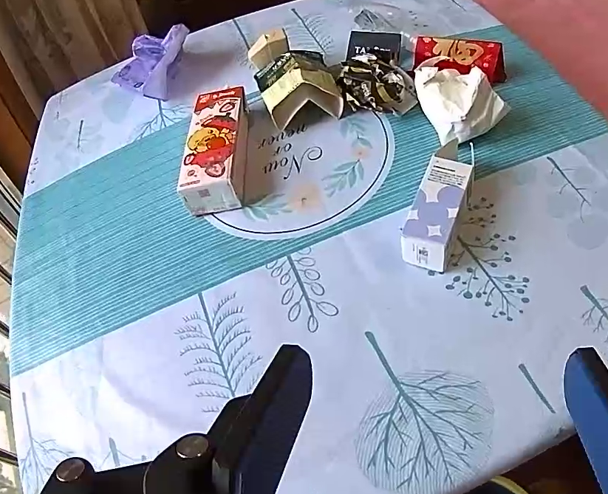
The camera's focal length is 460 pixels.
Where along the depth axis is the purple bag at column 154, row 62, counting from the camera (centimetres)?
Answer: Roughly 51.8 centimetres.
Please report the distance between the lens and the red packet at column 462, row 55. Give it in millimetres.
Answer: Roughly 429 millimetres.
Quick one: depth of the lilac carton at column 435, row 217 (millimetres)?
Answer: Roughly 320 millimetres.
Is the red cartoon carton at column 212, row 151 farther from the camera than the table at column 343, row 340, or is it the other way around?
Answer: The red cartoon carton.
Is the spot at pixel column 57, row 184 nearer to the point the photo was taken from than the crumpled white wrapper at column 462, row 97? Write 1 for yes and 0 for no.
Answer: 0
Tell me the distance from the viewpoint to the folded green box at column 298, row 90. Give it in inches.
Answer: Roughly 16.3 inches.
